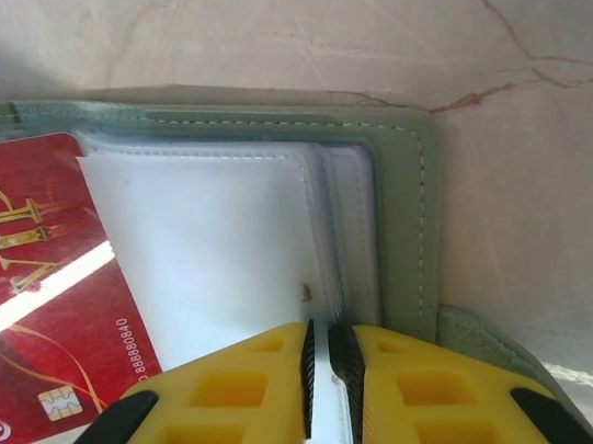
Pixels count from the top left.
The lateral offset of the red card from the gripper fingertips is 67 mm left.
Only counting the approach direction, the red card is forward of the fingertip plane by 10 mm.
